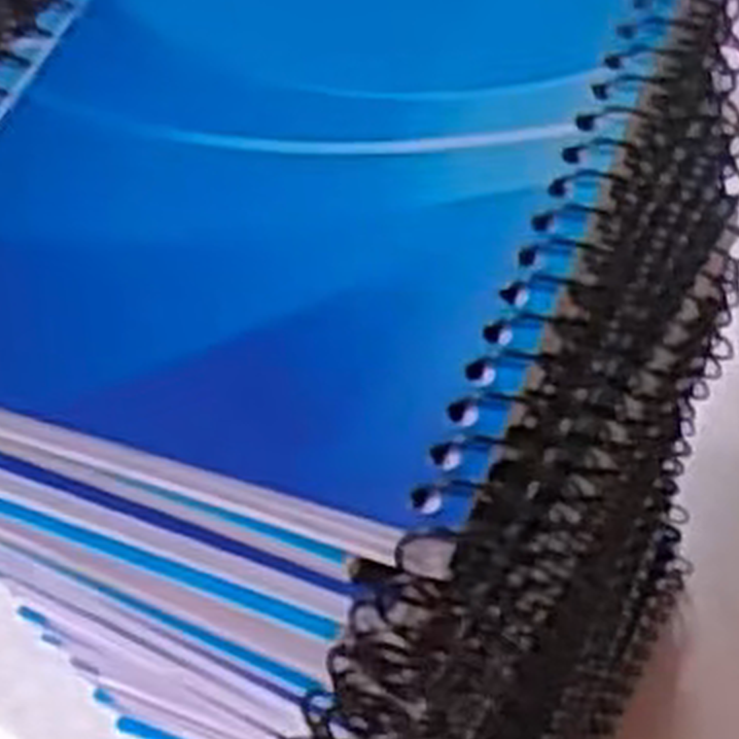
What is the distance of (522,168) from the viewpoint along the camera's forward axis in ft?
0.666

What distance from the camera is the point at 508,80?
21.1 centimetres

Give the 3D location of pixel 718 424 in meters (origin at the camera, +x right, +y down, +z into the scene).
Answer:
(0.109, 0.017, 0.454)

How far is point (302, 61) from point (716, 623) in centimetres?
25.4

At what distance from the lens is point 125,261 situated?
0.652ft

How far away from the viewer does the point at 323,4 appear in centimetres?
22.3

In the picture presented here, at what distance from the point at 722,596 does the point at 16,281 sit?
0.279 meters

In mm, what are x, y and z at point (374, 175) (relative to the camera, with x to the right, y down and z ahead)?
(1, -26, 205)

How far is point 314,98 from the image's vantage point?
0.211 metres

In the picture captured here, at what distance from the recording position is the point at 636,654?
402mm

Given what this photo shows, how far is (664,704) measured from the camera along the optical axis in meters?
0.405

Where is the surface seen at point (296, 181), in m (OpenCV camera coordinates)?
(-0.010, -0.025, 0.204)

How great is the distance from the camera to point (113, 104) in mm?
209

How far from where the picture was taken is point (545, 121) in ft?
0.677
